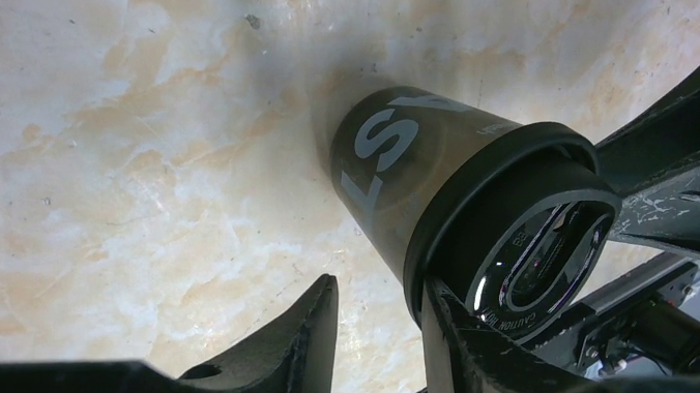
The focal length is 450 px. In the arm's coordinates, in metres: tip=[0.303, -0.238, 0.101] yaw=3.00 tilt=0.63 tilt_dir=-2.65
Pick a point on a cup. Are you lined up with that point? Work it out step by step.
Cup: pixel (419, 155)
Spot straight below the gripper: (285, 191)
Gap right in the picture ≈ 0.025 m
Gap up in the picture ≈ 0.036 m
Picture right, in the arm's axes = (cos(yaw), sin(yaw)) = (cos(3.00), sin(3.00)) = (-0.990, 0.141)
Picture up, in the arm's axes = (-sin(yaw), cos(yaw)) = (-0.141, -0.990)
Move = gap right × picture right + gap up × picture up = 0.025 × (-0.990, 0.141) + 0.036 × (-0.141, -0.990) = (-0.030, -0.032) m
Target = tip + move = (0.303, -0.238) + (-0.030, -0.032) = (0.273, -0.270) m
Distance to move = √((-0.030)² + (-0.032)²) = 0.044 m
Lined up (within 0.02 m)? 0.044 ≥ 0.02, so no
